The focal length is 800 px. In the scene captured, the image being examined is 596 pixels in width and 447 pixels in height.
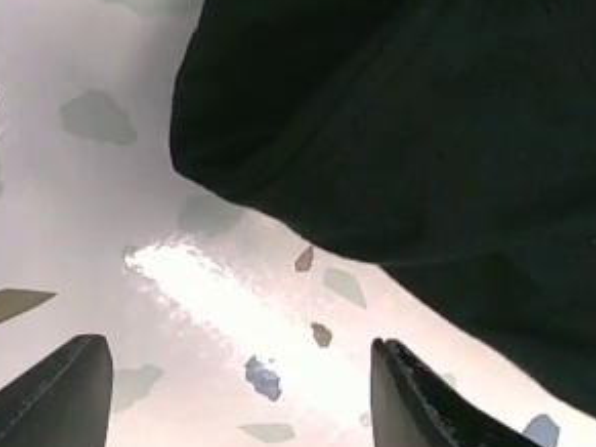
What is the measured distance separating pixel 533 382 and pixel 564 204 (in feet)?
0.214

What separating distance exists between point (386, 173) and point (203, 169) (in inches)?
1.57

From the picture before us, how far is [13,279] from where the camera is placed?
7.25 inches

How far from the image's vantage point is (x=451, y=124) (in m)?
0.173

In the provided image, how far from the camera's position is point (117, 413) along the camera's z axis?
0.202 meters

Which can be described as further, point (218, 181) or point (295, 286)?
point (295, 286)

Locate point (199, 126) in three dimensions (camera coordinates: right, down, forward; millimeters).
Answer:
(-21, -21, 174)

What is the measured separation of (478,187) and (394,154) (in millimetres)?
21

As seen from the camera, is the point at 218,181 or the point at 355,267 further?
the point at 355,267

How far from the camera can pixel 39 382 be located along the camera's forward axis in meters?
0.114

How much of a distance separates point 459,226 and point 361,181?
24 millimetres

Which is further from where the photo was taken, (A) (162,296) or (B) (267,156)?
(A) (162,296)

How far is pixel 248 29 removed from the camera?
0.554ft

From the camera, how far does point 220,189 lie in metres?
0.173

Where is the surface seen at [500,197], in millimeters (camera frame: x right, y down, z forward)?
(45, -6, 179)

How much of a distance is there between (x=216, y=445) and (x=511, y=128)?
111 mm

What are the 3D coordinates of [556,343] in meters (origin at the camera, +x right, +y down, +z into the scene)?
(0.064, 0.030, 0.198)

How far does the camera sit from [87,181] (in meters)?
0.180

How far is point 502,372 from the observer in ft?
0.729

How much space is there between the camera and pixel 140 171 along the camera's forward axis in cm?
18.2

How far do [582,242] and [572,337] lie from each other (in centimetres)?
2.5
